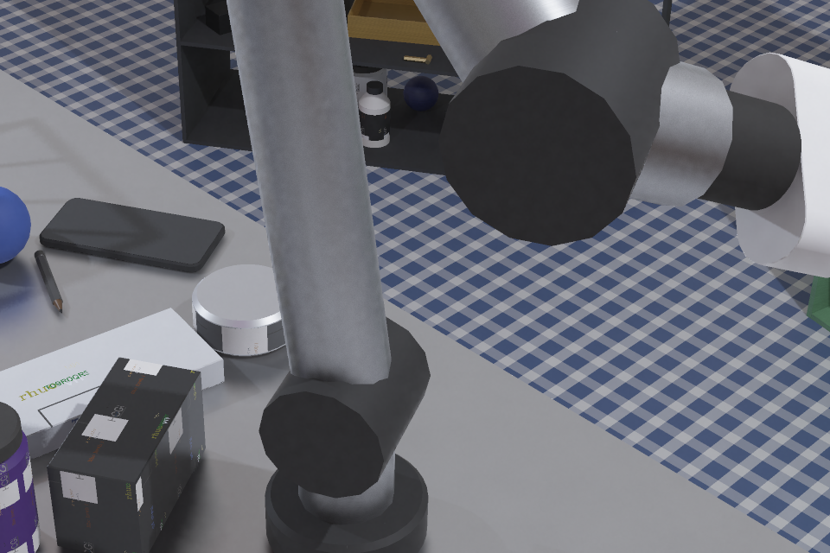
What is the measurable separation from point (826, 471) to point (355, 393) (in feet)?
4.950

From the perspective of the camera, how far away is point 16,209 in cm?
140.2

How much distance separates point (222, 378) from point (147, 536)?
19.0cm

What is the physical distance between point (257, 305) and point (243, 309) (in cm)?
1.2

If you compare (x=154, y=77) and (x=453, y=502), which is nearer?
(x=453, y=502)

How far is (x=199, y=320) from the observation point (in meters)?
1.331

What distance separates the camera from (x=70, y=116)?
5.370 ft

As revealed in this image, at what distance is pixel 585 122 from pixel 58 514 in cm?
58.9

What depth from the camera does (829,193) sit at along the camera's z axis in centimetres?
79.5

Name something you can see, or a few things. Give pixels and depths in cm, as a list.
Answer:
- box (127, 458): 112.3 cm
- can (239, 310): 132.4 cm

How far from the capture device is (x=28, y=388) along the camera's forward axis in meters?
1.259

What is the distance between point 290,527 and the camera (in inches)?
44.35

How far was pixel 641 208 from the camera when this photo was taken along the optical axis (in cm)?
297.9

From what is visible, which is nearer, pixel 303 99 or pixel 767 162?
pixel 767 162

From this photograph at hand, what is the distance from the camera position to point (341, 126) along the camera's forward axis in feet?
3.211

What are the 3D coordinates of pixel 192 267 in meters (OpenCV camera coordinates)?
(-0.186, -0.008, 1.422)

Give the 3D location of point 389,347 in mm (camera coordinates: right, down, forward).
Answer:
(-16, 46, 1089)

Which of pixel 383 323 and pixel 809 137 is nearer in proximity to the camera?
pixel 809 137
